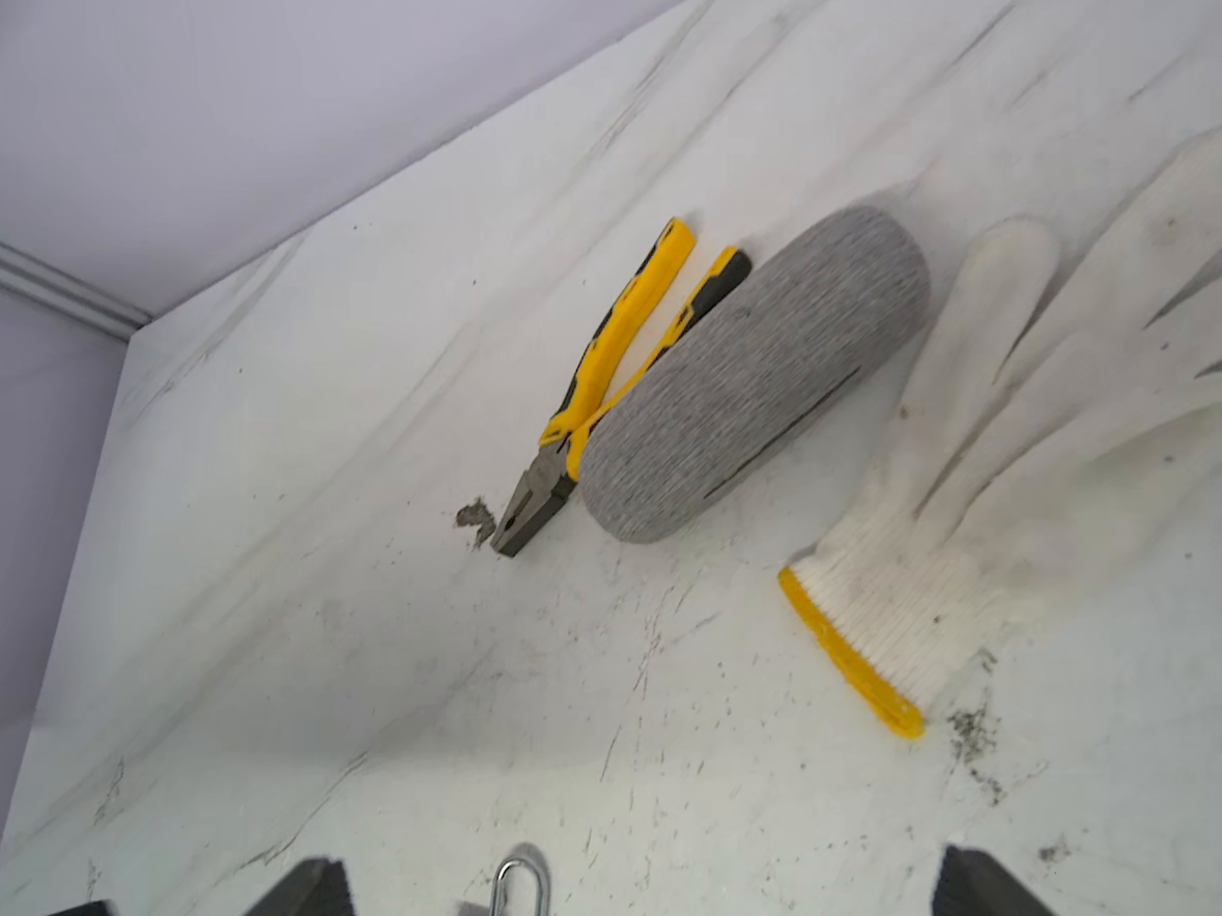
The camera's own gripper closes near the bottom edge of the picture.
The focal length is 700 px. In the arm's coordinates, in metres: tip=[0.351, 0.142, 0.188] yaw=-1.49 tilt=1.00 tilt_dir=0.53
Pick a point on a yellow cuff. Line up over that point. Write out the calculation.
Yellow cuff: pixel (898, 711)
Where the gripper would land: (917, 835)
Offset right in the picture: about 0.002 m
Offset up in the picture: about 0.035 m
Picture right, in the arm's axes = (cos(yaw), sin(yaw)) = (cos(-1.49), sin(-1.49)) = (0.081, -0.997)
Picture up, in the arm's axes = (-sin(yaw), cos(yaw)) = (0.997, 0.081)
Move = offset right * picture right + offset up * picture up = 0.002 * (0.081, -0.997) + 0.035 * (0.997, 0.081) = (0.035, 0.001) m
Goal = tip + move = (0.351, 0.142) + (0.035, 0.001) = (0.386, 0.143) m
Length of the move = sqrt(0.035^2 + 0.001^2) = 0.035 m
Already lined up (within 0.02 m)? 0.035 >= 0.02, so no
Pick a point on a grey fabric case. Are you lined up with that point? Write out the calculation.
Grey fabric case: pixel (828, 306)
Where the gripper would land: (917, 835)
Offset right in the picture: about 0.003 m
Offset up in the picture: about 0.166 m
Picture right, in the arm's axes = (cos(yaw), sin(yaw)) = (cos(-1.49), sin(-1.49)) = (0.081, -0.997)
Picture up, in the arm's axes = (-sin(yaw), cos(yaw)) = (0.997, 0.081)
Move = offset right * picture right + offset up * picture up = 0.003 * (0.081, -0.997) + 0.166 * (0.997, 0.081) = (0.166, 0.010) m
Goal = tip + move = (0.351, 0.142) + (0.166, 0.010) = (0.517, 0.152) m
Length of the move = sqrt(0.166^2 + 0.010^2) = 0.166 m
Lined up (within 0.02 m)? 0.166 >= 0.02, so no
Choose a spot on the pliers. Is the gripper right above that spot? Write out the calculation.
Pliers: pixel (545, 487)
Where the gripper would land: (917, 835)
Offset right in the picture: about -0.145 m
Offset up in the picture: about 0.140 m
Picture right, in the arm's axes = (cos(yaw), sin(yaw)) = (cos(-1.49), sin(-1.49)) = (0.081, -0.997)
Picture up, in the arm's axes = (-sin(yaw), cos(yaw)) = (0.997, 0.081)
Move = offset right * picture right + offset up * picture up = -0.145 * (0.081, -0.997) + 0.140 * (0.997, 0.081) = (0.128, 0.156) m
Goal = tip + move = (0.351, 0.142) + (0.128, 0.156) = (0.479, 0.298) m
Length of the move = sqrt(0.128^2 + 0.156^2) = 0.202 m
Lined up (within 0.02 m)? 0.202 >= 0.02, so no
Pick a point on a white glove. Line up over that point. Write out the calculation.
White glove: pixel (1063, 422)
Where the gripper would land: (917, 835)
Offset right in the picture: about 0.067 m
Offset up in the picture: about 0.116 m
Picture right, in the arm's axes = (cos(yaw), sin(yaw)) = (cos(-1.49), sin(-1.49)) = (0.081, -0.997)
Picture up, in the arm's axes = (-sin(yaw), cos(yaw)) = (0.997, 0.081)
Move = offset right * picture right + offset up * picture up = 0.067 * (0.081, -0.997) + 0.116 * (0.997, 0.081) = (0.121, -0.057) m
Goal = tip + move = (0.351, 0.142) + (0.121, -0.057) = (0.472, 0.085) m
Length of the move = sqrt(0.121^2 + (-0.057)^2) = 0.134 m
Already lined up (within 0.02 m)? 0.134 >= 0.02, so no
